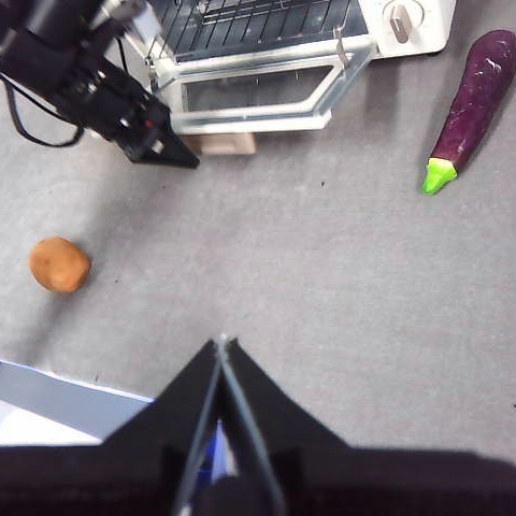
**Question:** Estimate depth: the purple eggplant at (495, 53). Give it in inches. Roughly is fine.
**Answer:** 17in.

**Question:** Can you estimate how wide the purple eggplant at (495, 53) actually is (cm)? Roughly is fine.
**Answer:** That'd be about 4cm.

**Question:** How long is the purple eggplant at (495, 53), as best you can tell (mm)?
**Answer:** Somewhere around 148mm.

